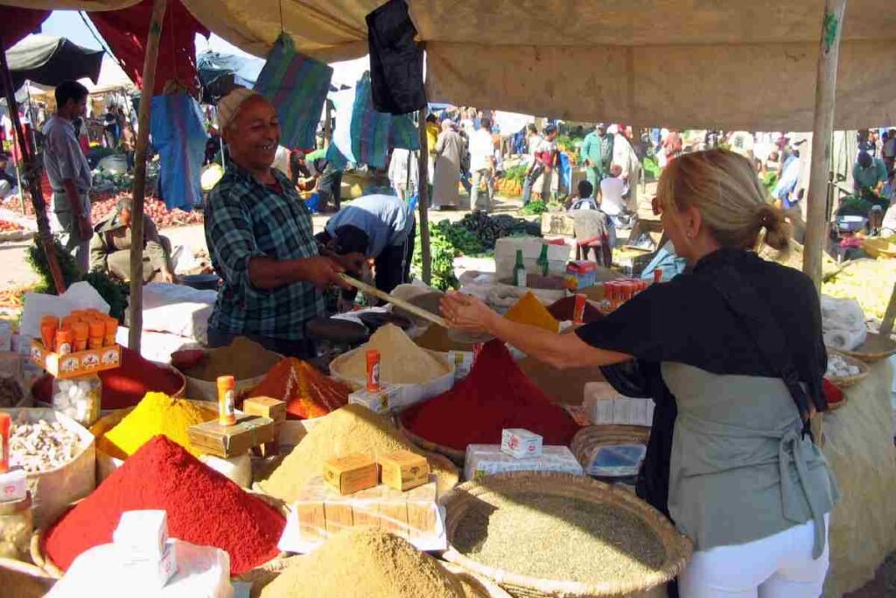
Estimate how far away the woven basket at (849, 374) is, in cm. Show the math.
Edges: (827, 352), (867, 373)
Actual span ~ 14.8 cm
Apparent span = sqrt((867 - 827)**2 + (373 - 352)**2) = 45 px
Focal length ~ 790 px
Depth = focal length * actual span / apparent span = 790 * 14.8 / 45 = 259.8 cm
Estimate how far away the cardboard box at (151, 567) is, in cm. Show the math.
Edges: (124, 566), (175, 547)
Actual span ~ 6.4 cm
Apparent span = sqrt((175 - 124)**2 + (566 - 547)**2) = 54 px
Depth = focal length * actual span / apparent span = 790 * 6.4 / 54 = 93.6 cm
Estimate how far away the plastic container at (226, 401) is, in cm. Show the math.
Edges: (226, 375), (226, 426)
Actual span ~ 9.5 cm
Apparent span = 426 - 375 = 51 px
Depth = focal length * actual span / apparent span = 790 * 9.5 / 51 = 147.2 cm
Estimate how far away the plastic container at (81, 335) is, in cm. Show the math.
Edges: (79, 321), (82, 351)
Actual span ~ 5.6 cm
Apparent span = sqrt((82 - 79)**2 + (351 - 321)**2) = 30 px
Depth = focal length * actual span / apparent span = 790 * 5.6 / 30 = 147.5 cm
